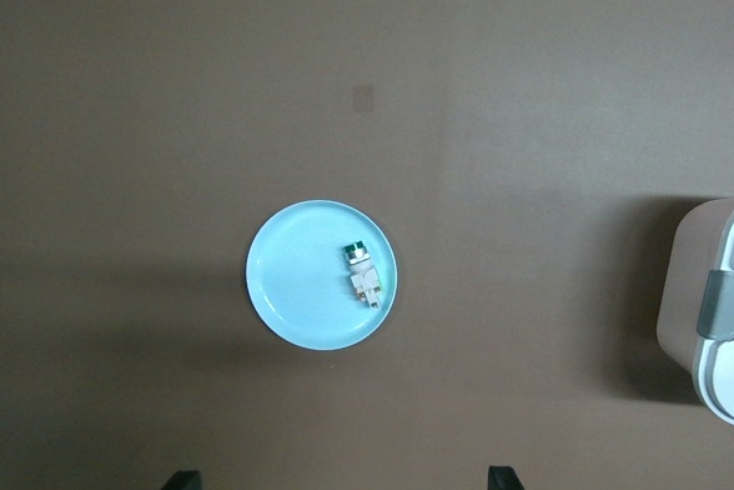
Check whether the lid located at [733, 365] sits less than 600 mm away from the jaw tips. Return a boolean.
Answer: True
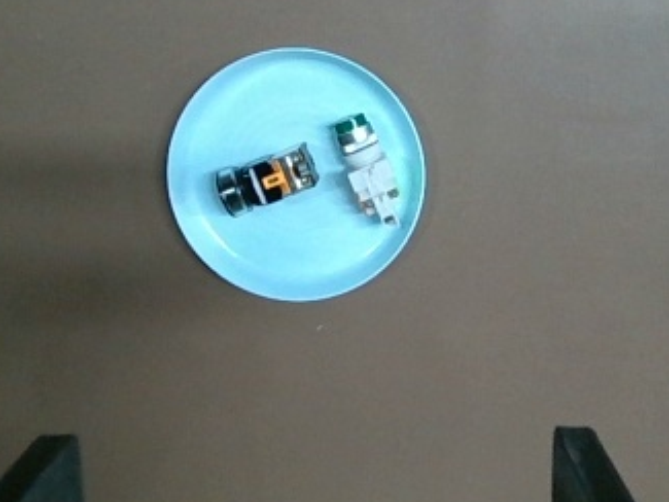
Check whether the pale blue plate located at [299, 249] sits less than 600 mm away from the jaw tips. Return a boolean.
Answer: True
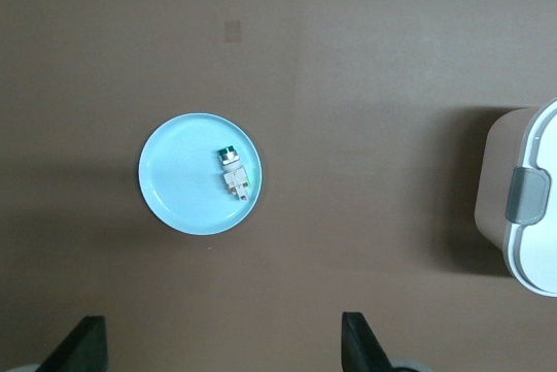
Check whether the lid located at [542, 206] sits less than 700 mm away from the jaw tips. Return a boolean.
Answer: True
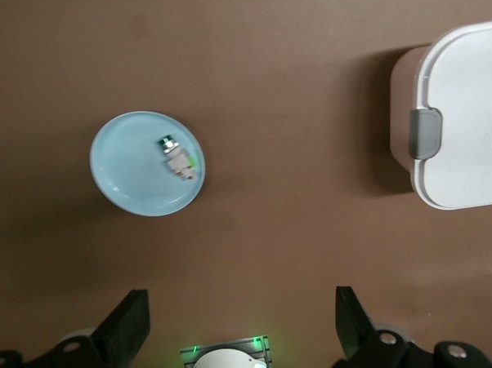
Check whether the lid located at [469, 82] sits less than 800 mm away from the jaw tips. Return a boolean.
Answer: True
